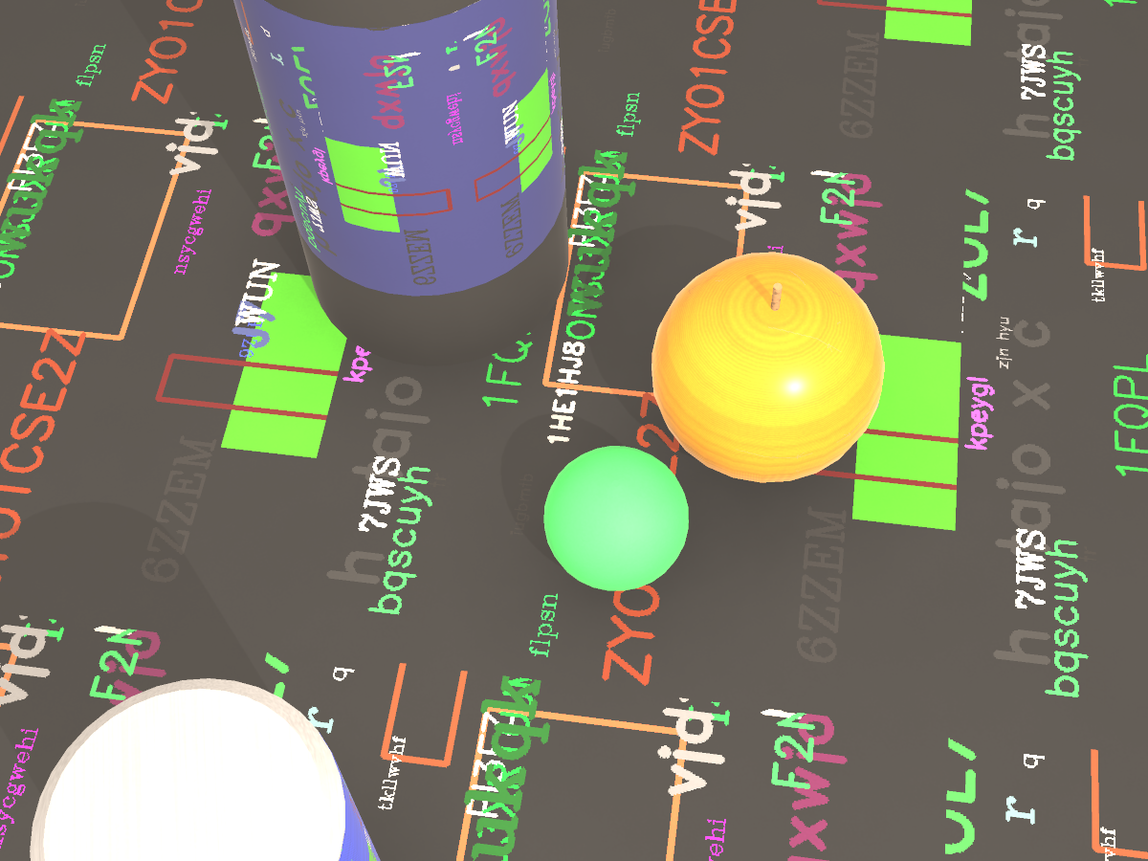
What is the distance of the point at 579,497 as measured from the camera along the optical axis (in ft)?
1.556

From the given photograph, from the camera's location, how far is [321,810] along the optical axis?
0.346 metres

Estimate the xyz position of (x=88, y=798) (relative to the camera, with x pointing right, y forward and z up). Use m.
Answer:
(-0.102, 0.348, -0.077)

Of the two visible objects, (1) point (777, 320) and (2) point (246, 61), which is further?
(2) point (246, 61)

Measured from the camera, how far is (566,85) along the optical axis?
606mm

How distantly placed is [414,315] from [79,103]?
0.178m

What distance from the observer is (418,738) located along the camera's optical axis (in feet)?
1.579

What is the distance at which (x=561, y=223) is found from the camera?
20.99 inches

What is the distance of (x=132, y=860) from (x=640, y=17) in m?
0.389

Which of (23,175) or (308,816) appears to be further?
(23,175)

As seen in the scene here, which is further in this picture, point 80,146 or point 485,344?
point 80,146

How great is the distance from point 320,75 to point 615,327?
0.156m

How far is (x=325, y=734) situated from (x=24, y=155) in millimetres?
252

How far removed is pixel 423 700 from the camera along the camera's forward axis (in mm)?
487

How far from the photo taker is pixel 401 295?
0.512 meters

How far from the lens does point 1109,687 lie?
48.3 cm

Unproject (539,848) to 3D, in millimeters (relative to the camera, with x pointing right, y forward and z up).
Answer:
(-10, 464, -116)
